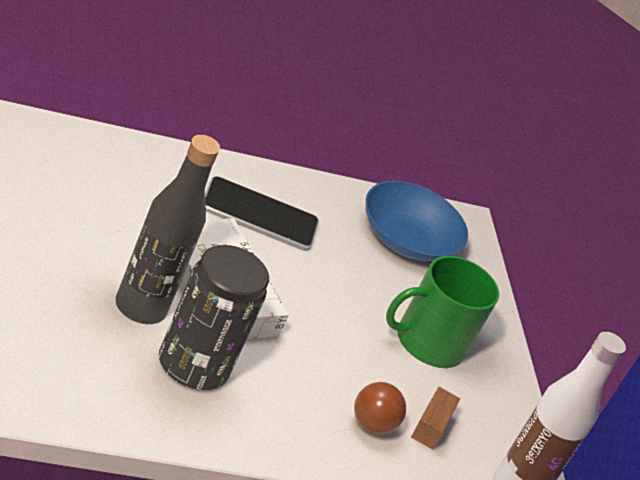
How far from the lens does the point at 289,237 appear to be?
201.0cm

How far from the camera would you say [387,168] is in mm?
3443

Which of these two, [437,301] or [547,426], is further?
[437,301]

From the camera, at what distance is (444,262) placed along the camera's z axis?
6.374 ft

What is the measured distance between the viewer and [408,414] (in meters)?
1.862

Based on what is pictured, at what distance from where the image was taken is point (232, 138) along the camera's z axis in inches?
131.06

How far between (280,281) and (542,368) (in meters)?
1.276

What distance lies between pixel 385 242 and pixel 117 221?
1.096ft

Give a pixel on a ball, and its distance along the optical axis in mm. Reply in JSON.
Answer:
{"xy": [380, 408], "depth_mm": 1781}

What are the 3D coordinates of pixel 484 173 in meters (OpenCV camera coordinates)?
(0.349, -0.141, 3.558)

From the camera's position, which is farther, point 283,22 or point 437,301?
point 283,22

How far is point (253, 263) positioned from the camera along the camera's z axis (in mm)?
1727

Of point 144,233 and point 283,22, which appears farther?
point 283,22

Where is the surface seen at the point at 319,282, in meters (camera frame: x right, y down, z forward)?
(-0.001, 0.050, 1.980)

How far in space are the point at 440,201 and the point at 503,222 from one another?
1329mm

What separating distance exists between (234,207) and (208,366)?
322mm

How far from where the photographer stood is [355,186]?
2153 millimetres

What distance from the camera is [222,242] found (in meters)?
1.913

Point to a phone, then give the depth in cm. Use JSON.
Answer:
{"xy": [261, 213], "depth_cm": 202.6}
